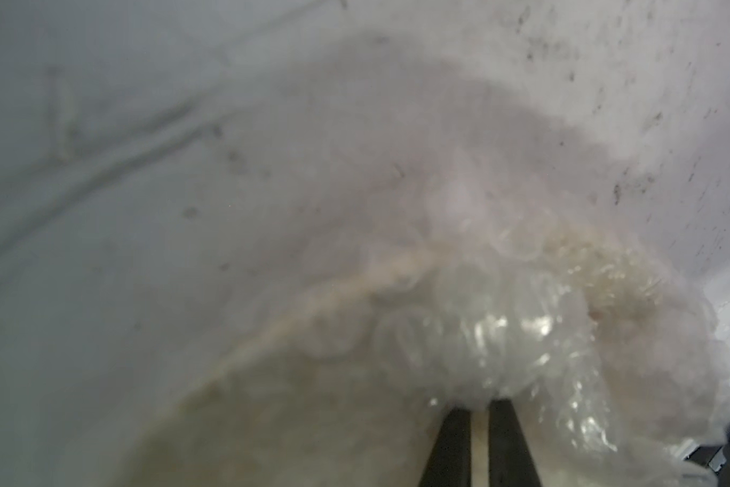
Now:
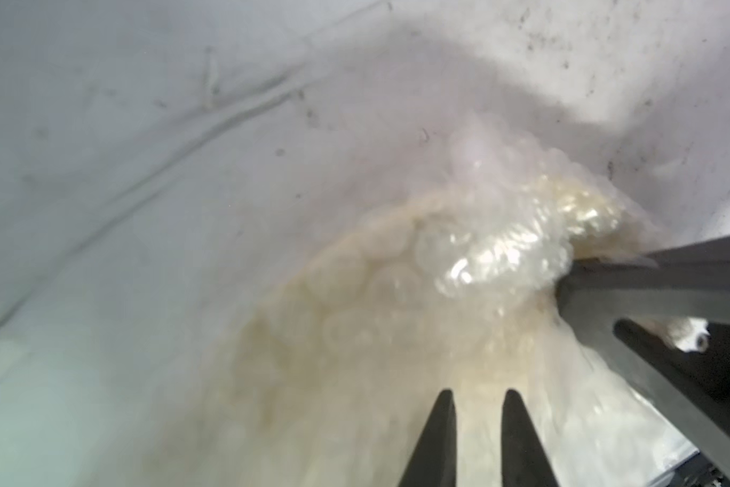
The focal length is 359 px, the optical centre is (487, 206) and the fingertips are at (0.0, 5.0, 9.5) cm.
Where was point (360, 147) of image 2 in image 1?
[310, 194]
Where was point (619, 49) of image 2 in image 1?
[631, 56]
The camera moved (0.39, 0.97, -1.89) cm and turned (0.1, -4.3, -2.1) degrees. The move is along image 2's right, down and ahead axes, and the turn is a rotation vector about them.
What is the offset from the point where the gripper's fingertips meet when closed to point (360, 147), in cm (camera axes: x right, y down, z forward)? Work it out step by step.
Same point in image 1: (310, 194)
Lens distortion: small
Without the rotation = (310, 194) rotated by (-0.1, 4.3, 2.1) degrees = (343, 189)
Shift in y = 189 - 147 = 42 px
Pixels from centre = 189 - 206 = -17 px
Depth = (focal length * move down - pixels from centre * move ahead) / shift = (359 * 0.97 - (-17) * (-1.89)) / 42 = (348.23 - 32.13) / 42 = 316.1 / 42 = 7.5 cm
Right of the camera = (x - centre x) * depth / focal length = (360 - 487) * 7.5 / 359 = -2.7 cm
Down from the camera = (y - centre y) * depth / focal length = (147 - 206) * 7.5 / 359 = -1.2 cm
From the fingertips = (right, down, depth) - fingertips = (-2.7, -1.2, 7.5) - (0.0, 5.0, 9.5) = (-2.7, -6.2, -2.0) cm
If I closed now, would that point be between the fingertips? no
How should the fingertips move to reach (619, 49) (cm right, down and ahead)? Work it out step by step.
Same point in image 1: (631, 56)
Lens distortion: small
Without the rotation = (631, 56) rotated by (-0.1, 4.3, 2.1) degrees = (669, 58)
Shift in x = 669 - 619 = 50 px
Pixels from centre = 669 - 487 = 182 px
Depth = (focal length * move right - pixels from centre * move ahead) / shift = (359 * 0.39 - 182 * (-1.89)) / 50 = (140.01 - (-343.98)) / 50 = 483.99 / 50 = 9.7 cm
Right of the camera ≈ 3.6 cm
Down from the camera ≈ -4.0 cm
From the fingertips = (right, down, depth) - fingertips = (3.6, -4.0, 9.7) - (0.0, 5.0, 9.5) = (3.6, -9.0, 0.2) cm
If I closed now, would that point be between the fingertips? no
